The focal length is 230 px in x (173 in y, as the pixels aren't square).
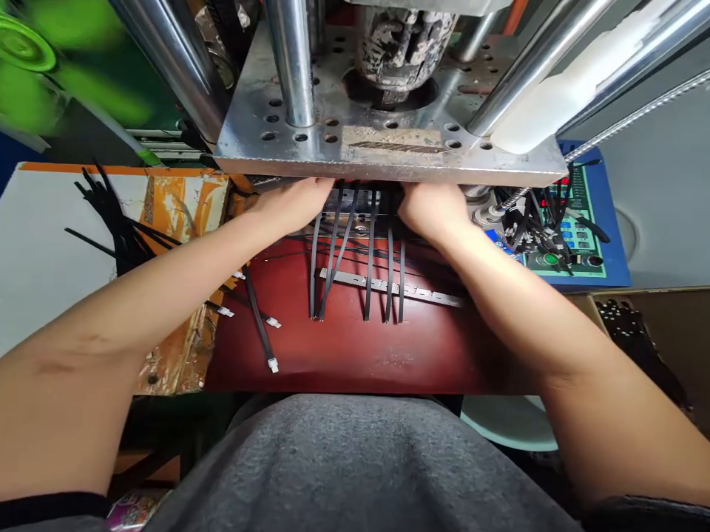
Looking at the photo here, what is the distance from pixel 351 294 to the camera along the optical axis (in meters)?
0.317

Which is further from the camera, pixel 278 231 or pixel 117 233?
pixel 117 233

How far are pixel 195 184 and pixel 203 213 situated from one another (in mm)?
68

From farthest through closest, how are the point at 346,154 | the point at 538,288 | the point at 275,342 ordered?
the point at 275,342
the point at 538,288
the point at 346,154

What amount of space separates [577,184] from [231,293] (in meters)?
0.686

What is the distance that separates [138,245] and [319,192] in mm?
277

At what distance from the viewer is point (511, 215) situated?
0.434m

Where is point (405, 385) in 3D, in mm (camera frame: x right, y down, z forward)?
(61, 194, 292)

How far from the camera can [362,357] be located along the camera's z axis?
29.5 cm

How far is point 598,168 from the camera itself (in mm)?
499

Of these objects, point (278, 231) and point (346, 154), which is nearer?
point (346, 154)

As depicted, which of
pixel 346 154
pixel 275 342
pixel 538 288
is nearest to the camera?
pixel 346 154

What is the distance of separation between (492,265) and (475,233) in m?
0.050

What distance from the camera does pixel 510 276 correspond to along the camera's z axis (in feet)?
0.800

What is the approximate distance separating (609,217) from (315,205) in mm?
579

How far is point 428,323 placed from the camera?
31.9 cm

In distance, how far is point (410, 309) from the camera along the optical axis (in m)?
0.318

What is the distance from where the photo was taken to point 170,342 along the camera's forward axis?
267 millimetres

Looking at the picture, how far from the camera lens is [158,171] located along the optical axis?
32.9 cm

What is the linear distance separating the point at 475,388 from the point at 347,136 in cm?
40.6

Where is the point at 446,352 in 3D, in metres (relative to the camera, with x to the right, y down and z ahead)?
(0.118, 0.150, 0.315)

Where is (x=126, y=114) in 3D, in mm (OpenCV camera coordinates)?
(-595, -527, 540)
